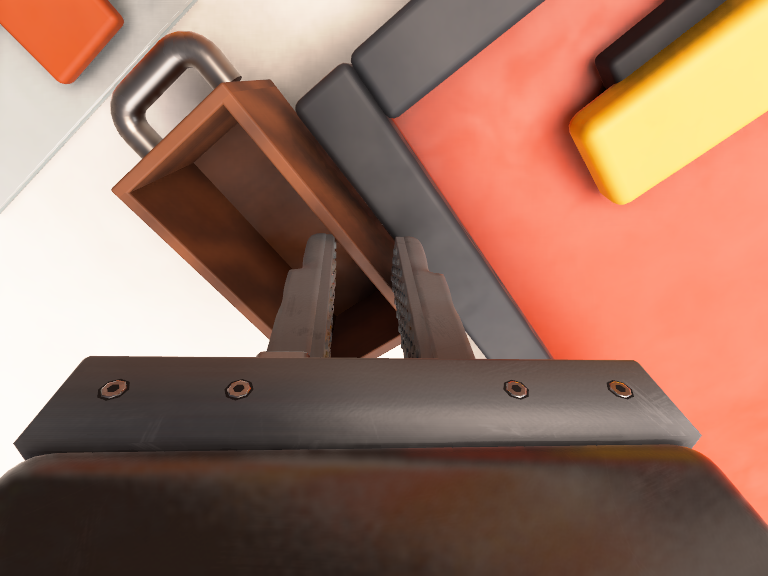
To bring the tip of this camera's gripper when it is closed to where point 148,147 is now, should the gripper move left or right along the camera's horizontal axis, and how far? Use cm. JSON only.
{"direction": "left", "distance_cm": 8.8}

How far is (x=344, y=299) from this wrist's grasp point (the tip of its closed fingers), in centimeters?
7.1

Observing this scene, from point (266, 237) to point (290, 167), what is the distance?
79 mm

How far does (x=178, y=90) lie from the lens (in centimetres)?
19.5

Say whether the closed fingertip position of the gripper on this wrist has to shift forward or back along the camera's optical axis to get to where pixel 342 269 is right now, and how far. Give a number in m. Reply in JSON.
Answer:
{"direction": "forward", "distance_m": 0.057}

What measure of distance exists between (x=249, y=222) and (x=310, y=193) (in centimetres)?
7.7

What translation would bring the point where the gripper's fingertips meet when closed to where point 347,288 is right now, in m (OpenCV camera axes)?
(-0.013, 0.013, 0.063)

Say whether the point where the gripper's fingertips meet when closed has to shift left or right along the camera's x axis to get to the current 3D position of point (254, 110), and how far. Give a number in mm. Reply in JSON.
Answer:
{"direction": "left", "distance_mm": 37}

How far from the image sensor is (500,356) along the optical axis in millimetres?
207

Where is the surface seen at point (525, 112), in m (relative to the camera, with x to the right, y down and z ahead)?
(0.069, -0.085, 0.191)

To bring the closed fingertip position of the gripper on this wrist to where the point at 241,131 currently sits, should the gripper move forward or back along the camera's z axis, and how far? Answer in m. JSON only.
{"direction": "forward", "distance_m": 0.022}

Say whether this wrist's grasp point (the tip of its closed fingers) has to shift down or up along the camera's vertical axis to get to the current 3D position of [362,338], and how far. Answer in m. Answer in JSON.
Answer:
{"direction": "down", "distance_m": 0.038}

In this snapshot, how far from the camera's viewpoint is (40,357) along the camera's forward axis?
27.8cm

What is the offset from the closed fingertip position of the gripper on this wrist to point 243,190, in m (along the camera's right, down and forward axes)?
(-0.063, -0.036, 0.036)

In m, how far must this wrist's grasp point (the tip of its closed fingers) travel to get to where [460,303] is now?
0.06

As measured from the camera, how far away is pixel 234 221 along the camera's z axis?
7.70 inches

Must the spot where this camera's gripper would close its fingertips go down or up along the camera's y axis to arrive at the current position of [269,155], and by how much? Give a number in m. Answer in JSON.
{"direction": "up", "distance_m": 0.033}

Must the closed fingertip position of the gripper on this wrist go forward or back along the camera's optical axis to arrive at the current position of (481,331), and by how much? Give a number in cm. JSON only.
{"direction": "forward", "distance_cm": 3.6}

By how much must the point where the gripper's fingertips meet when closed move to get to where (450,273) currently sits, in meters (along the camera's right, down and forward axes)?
(0.039, 0.006, 0.021)

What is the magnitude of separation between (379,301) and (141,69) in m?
0.14
